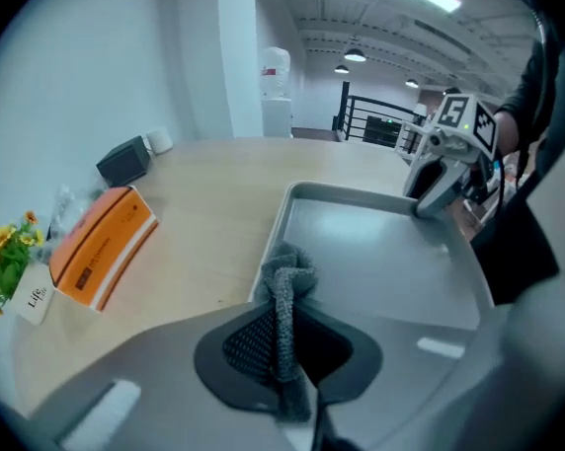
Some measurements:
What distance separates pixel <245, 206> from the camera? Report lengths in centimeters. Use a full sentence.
Pixel <245, 206> is at a depth of 21.8 cm.
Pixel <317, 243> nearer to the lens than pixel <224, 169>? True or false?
true
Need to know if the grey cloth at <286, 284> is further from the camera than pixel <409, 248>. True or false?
false
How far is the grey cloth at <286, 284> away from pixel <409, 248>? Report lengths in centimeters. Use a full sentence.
The vector from the grey cloth at <286, 284> to pixel <409, 248> has a length of 15.5 cm.
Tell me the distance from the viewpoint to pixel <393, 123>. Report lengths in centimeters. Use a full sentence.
By my estimate, pixel <393, 123> is 267.3 cm from the camera.
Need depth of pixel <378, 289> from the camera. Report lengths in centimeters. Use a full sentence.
From where the picture was taken, pixel <378, 289> is about 11.6 cm away.
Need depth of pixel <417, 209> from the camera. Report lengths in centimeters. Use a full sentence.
Pixel <417, 209> appears at a camera distance of 17.0 cm.
